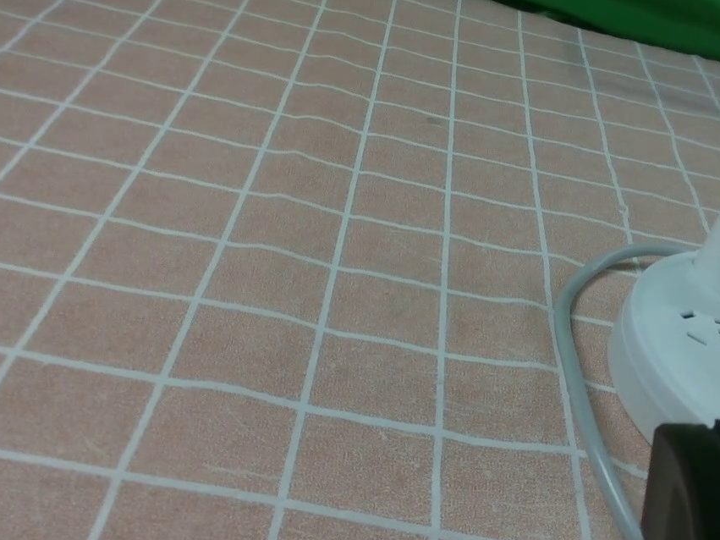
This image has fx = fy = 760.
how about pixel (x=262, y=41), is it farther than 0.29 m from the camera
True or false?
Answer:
True
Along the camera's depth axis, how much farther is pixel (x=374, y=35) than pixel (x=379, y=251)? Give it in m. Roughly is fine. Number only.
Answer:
0.20
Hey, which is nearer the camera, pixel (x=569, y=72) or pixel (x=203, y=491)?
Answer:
pixel (x=203, y=491)
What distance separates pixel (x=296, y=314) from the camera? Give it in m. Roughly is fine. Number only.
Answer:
0.32
